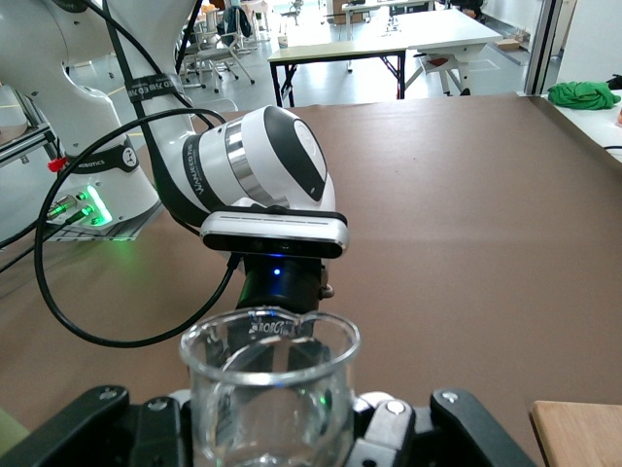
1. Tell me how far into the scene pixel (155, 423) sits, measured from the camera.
approx. 10.2 cm
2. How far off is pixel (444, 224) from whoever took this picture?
approx. 64.2 cm
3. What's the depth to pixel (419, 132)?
approx. 98.7 cm
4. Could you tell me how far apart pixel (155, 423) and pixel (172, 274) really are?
approx. 53.7 cm
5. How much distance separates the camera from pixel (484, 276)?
approx. 52.9 cm
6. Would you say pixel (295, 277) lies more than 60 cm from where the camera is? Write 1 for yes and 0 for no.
0
